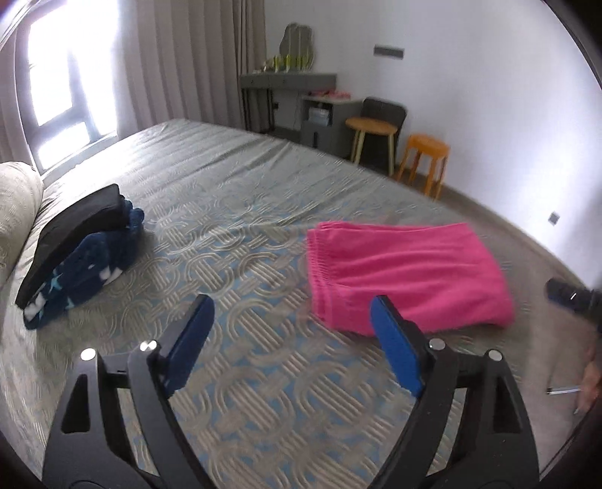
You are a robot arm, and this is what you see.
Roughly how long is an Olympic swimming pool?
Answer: 50 metres
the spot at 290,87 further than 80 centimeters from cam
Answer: yes
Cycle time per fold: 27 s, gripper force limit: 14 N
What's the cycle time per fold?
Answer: The cycle time per fold is 27 s.
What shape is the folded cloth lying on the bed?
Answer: It's roughly rectangular.
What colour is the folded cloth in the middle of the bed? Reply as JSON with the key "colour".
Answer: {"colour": "pink"}
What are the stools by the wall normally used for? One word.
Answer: Sitting
